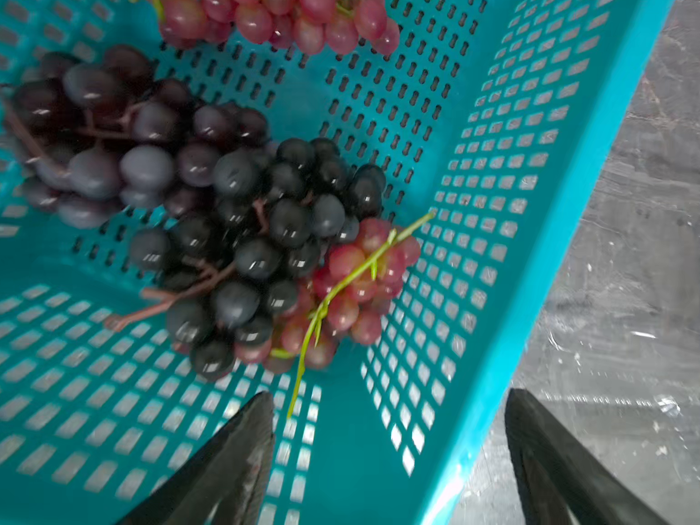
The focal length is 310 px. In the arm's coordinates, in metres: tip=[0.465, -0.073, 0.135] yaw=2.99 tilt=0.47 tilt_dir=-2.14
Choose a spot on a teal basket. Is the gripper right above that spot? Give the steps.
Teal basket: pixel (500, 243)
Where the gripper would land: (363, 327)
Gap right in the picture ≈ 0.056 m
Gap up in the picture ≈ 0.047 m
Picture right, in the arm's axes = (cos(yaw), sin(yaw)) = (cos(2.99), sin(2.99)) = (-0.989, 0.151)
Picture up, in the arm's axes = (-sin(yaw), cos(yaw)) = (-0.151, -0.989)
Move = gap right · picture right + gap up · picture up = 0.056 · (-0.989, 0.151) + 0.047 · (-0.151, -0.989) = (-0.062, -0.038) m
Goal = tip + move = (0.465, -0.073) + (-0.062, -0.038) = (0.403, -0.111) m
Distance to move = √((-0.062)² + (-0.038)²) = 0.073 m
Lined up (within 0.02 m)? 0.073 ≥ 0.02, so no
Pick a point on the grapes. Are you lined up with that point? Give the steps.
Grapes: pixel (259, 262)
Where the gripper would land: (363, 327)
Gap right in the picture ≈ -0.048 m
Gap up in the picture ≈ 0.040 m
Picture right, in the arm's axes = (cos(yaw), sin(yaw)) = (cos(2.99), sin(2.99)) = (-0.989, 0.151)
Picture up, in the arm's axes = (-sin(yaw), cos(yaw)) = (-0.151, -0.989)
Move = gap right · picture right + gap up · picture up = -0.048 · (-0.989, 0.151) + 0.040 · (-0.151, -0.989) = (0.041, -0.047) m
Goal = tip + move = (0.465, -0.073) + (0.041, -0.047) = (0.506, -0.120) m
Distance to move = √(0.041² + (-0.047)²) = 0.062 m
Lined up (within 0.02 m)? 0.062 ≥ 0.02, so no
